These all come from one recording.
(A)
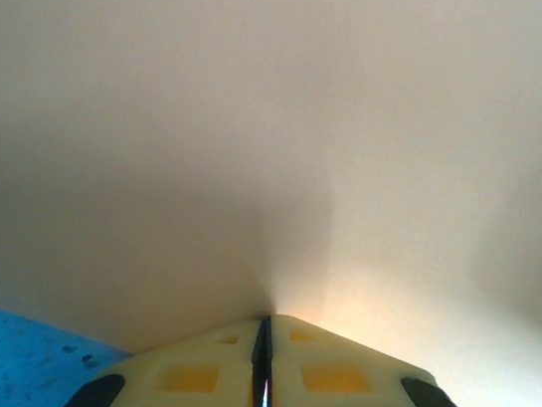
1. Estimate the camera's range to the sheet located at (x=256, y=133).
7 cm
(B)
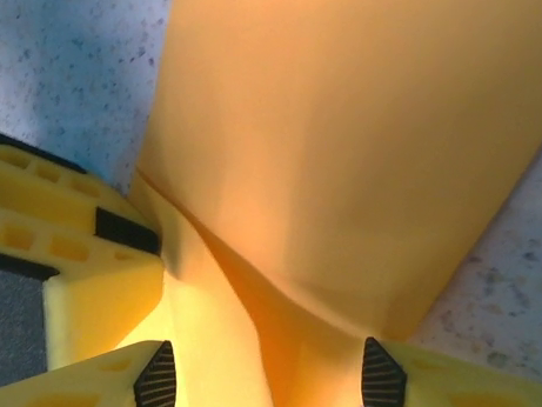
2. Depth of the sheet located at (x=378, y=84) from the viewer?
9 cm
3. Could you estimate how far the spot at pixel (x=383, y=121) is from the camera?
9 cm
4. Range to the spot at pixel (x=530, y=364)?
9 cm
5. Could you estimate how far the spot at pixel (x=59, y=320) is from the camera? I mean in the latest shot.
10 cm
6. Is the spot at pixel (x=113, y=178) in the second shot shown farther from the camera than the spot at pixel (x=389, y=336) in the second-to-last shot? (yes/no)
yes
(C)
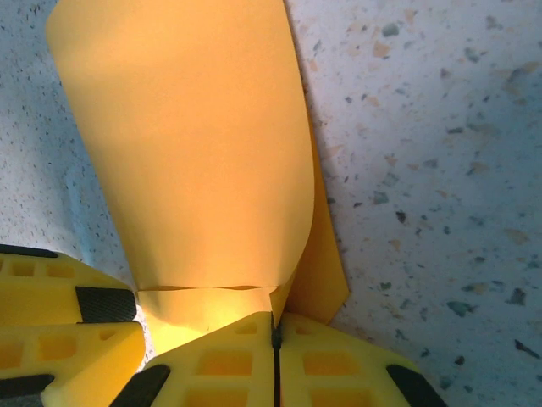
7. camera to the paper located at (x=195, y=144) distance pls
9 cm
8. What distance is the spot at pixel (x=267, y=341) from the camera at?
7 cm
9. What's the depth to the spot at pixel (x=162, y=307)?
13 cm
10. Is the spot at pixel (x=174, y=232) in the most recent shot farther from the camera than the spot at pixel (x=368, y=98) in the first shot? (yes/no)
yes
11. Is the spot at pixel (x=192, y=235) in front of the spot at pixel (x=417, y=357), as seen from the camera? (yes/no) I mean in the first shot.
yes
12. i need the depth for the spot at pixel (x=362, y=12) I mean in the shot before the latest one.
9 cm
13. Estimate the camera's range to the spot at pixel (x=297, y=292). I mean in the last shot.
9 cm
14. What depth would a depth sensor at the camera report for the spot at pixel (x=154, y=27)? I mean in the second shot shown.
13 cm
